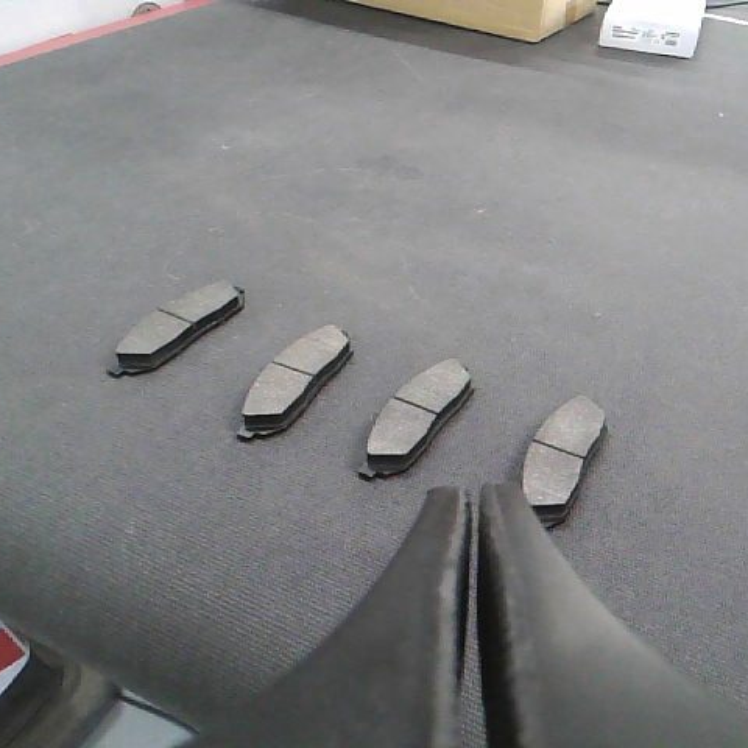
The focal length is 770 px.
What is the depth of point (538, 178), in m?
0.778
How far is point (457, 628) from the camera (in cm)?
8.7
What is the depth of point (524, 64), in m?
1.073
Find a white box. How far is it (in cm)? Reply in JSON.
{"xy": [663, 27], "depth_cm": 113.3}
